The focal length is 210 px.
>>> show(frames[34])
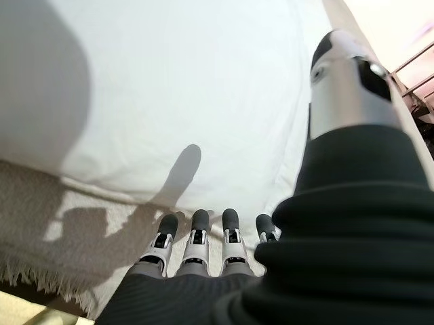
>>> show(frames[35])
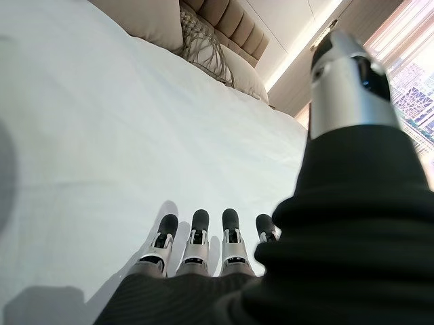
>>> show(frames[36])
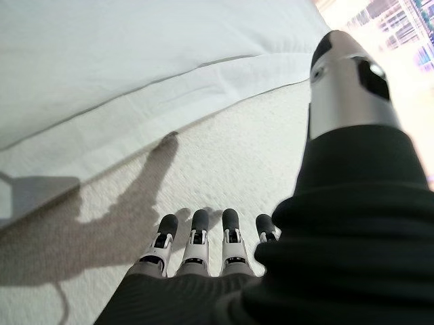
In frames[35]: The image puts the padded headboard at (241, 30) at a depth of sixty inches.
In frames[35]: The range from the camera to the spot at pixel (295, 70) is ninety-nine inches.
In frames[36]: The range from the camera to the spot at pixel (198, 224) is five inches.
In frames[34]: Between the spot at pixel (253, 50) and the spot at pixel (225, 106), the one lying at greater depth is the spot at pixel (253, 50).
